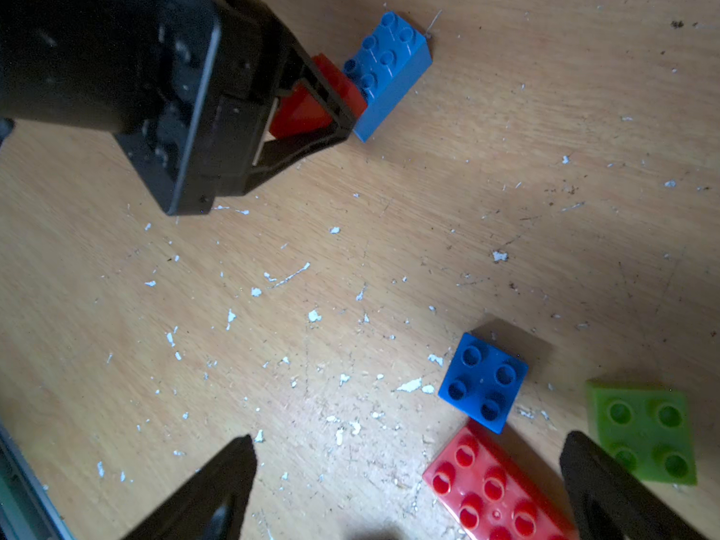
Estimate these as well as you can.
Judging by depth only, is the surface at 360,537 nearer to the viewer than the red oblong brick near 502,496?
no
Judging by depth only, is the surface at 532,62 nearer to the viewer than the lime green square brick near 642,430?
no
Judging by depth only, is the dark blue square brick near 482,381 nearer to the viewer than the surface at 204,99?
no
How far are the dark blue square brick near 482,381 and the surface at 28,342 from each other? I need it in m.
I get 0.411 m.
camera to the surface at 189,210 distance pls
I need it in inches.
Approximately 4.8 in.
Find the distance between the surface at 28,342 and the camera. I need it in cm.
About 34.0 cm from the camera.
